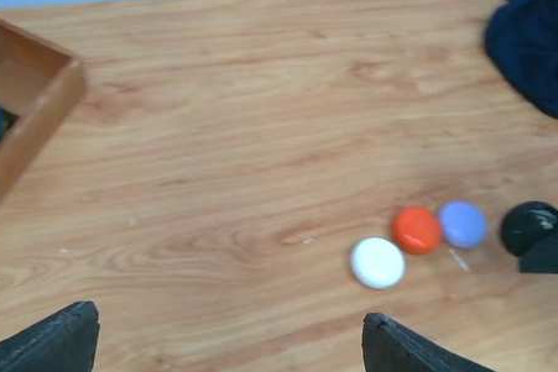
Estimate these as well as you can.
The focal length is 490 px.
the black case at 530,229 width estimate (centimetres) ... 4.5
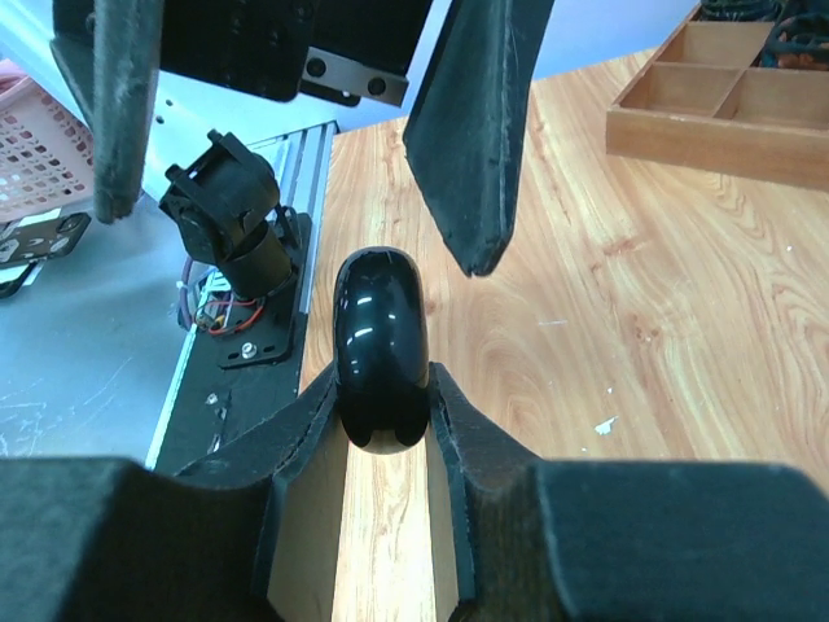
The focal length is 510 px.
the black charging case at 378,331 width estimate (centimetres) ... 2.0
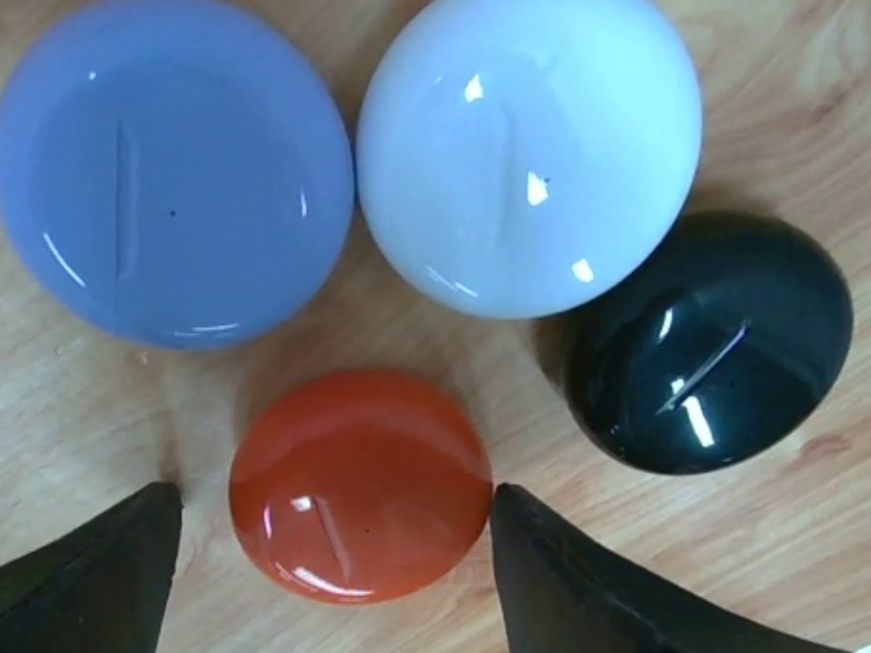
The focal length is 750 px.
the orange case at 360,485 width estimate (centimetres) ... 4.9
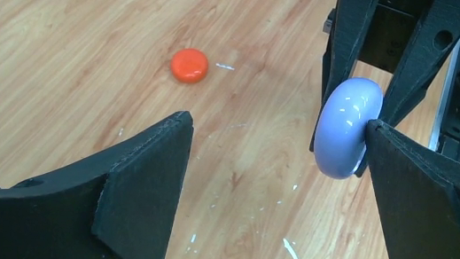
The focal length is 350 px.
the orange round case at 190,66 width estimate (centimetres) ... 4.9
